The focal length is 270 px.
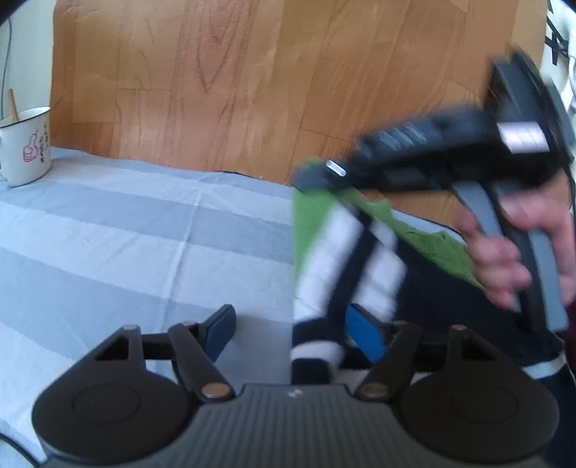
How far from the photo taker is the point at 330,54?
264 mm

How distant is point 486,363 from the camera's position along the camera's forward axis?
58mm

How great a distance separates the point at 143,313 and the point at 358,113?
1.060 feet

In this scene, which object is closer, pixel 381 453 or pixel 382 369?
pixel 381 453

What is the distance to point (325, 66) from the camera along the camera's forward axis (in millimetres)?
273

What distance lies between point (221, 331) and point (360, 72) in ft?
1.07

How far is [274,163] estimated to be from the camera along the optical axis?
0.34 metres

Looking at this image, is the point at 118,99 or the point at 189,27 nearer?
the point at 189,27

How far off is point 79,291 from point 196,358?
0.15m

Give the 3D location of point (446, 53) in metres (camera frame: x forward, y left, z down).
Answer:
(0.251, -0.208, -0.265)

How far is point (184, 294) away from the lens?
0.18m

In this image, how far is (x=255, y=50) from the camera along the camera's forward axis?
0.26 metres

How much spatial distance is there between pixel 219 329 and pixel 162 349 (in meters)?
0.04

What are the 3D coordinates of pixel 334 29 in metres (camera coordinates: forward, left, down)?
(0.242, -0.048, -0.263)

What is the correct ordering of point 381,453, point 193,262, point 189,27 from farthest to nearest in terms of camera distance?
1. point 189,27
2. point 193,262
3. point 381,453

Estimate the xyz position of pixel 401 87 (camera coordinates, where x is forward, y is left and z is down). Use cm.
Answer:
(28.7, -14.1, -20.9)

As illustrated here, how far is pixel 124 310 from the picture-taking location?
0.15 meters

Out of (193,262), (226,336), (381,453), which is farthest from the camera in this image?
(193,262)

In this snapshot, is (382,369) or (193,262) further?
(193,262)

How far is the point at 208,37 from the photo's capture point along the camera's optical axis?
0.784 ft

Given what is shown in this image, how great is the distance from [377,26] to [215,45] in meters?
0.20

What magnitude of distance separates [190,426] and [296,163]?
33.3 cm

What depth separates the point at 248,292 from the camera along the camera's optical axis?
19.4 cm
